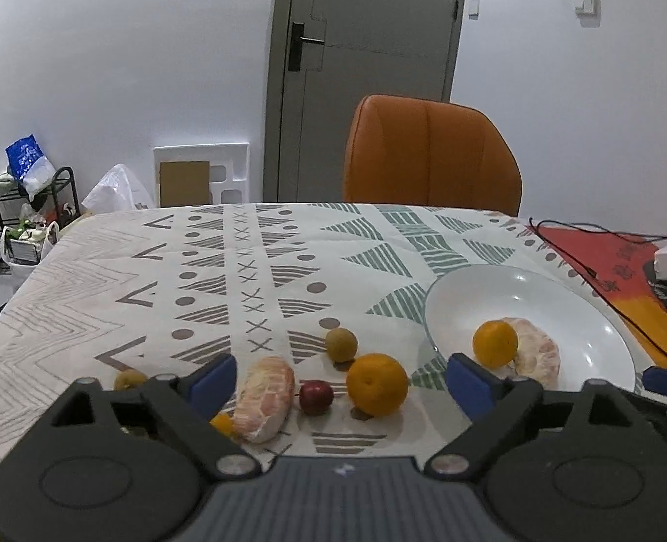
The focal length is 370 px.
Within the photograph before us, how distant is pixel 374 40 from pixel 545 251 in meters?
1.441

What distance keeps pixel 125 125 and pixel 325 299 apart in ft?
5.311

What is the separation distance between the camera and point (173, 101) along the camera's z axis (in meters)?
1.426

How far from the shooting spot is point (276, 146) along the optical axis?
1639mm

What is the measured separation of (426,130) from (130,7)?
1452 millimetres

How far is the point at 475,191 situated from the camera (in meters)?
0.853

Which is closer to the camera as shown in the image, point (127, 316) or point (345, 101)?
point (127, 316)

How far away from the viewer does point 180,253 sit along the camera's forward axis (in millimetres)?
393

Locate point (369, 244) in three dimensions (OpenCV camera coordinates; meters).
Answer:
(0.044, -0.032, 0.442)

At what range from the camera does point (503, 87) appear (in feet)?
4.040

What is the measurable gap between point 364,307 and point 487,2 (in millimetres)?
1635

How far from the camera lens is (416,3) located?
4.467 ft

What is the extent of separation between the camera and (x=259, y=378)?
245 millimetres

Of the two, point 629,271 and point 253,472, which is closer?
point 253,472

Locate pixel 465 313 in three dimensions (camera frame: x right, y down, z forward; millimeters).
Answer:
(121, 39, 321)

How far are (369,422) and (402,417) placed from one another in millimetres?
24

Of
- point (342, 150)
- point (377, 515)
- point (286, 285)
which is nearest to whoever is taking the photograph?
point (377, 515)

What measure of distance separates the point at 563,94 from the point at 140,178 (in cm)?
182.5

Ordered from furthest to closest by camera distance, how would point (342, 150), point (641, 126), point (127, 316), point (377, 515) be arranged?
point (342, 150)
point (641, 126)
point (127, 316)
point (377, 515)

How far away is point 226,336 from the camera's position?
0.283 meters

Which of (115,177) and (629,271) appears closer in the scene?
(629,271)

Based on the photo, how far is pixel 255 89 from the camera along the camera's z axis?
4.853 feet

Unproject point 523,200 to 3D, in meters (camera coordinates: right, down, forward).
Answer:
(0.712, -0.266, 1.223)
